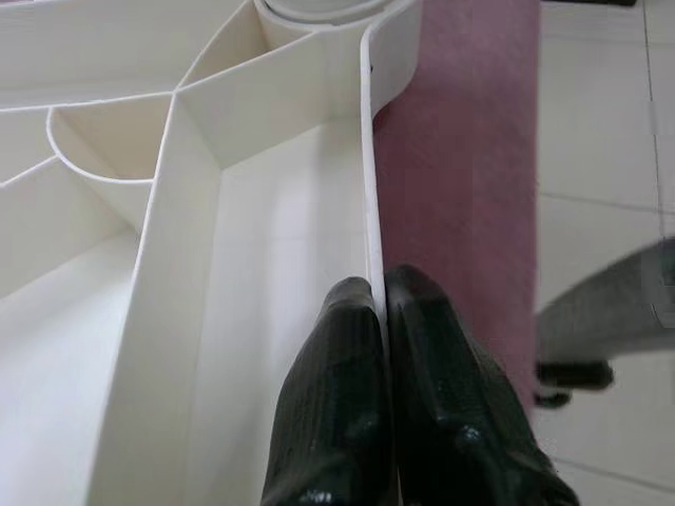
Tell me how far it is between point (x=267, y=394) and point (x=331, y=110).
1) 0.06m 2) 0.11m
2

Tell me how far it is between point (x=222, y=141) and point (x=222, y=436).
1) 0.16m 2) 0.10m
2

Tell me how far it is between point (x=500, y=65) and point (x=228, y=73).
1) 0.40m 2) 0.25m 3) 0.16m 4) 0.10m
4

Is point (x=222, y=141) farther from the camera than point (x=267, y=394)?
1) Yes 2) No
1

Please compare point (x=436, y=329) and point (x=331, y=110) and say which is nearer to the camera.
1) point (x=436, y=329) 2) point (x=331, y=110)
1

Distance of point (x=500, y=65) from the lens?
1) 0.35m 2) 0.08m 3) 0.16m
3

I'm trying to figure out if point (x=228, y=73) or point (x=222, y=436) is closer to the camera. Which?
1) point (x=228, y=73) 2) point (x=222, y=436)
2

